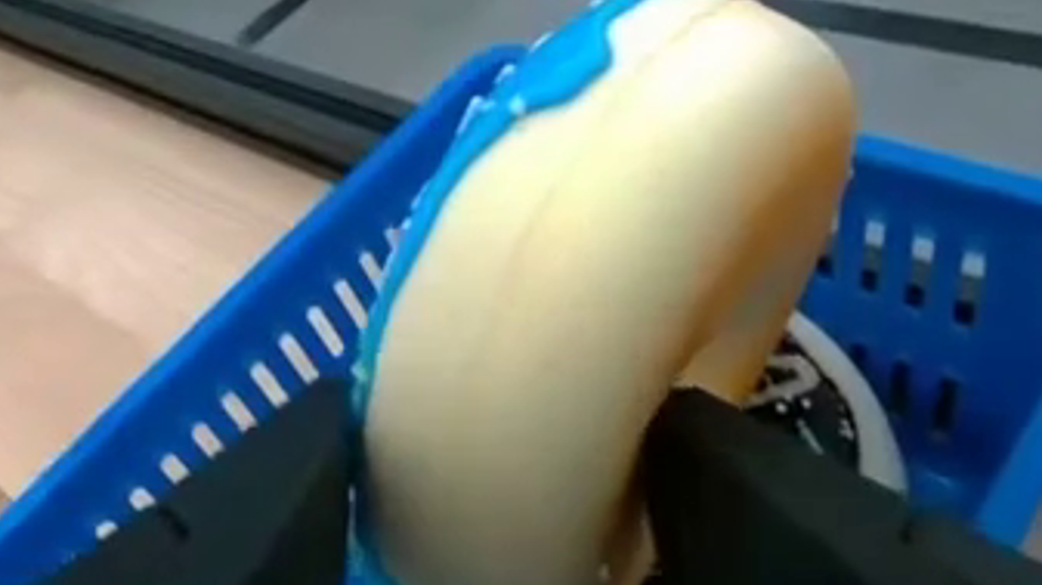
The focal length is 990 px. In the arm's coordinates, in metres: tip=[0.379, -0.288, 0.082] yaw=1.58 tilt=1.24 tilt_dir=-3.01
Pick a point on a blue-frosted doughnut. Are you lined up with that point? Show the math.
Blue-frosted doughnut: pixel (607, 273)
Spot straight below the gripper: (493, 413)
Gap right in the image ≈ 0.016 m
Gap up in the image ≈ -0.007 m (measured in the arm's xy plane; from this camera angle, the point appears above the landing spot)
Image right, in the arm's axes = (cos(yaw), sin(yaw)) = (cos(1.58), sin(1.58)) = (-0.009, 1.000)
Image up, in the arm's axes = (-sin(yaw), cos(yaw)) = (-1.000, -0.009)
Move = gap right × image right + gap up × image up = 0.016 × (-0.009, 1.000) + (-0.007) × (-1.000, -0.009) = (0.007, 0.016) m
Target = tip + move = (0.379, -0.288) + (0.007, 0.016) = (0.386, -0.272) m
Length of the move = √(0.007² + 0.016²) = 0.017 m
Lined up (within 0.02 m)? 0.017 < 0.02, so yes
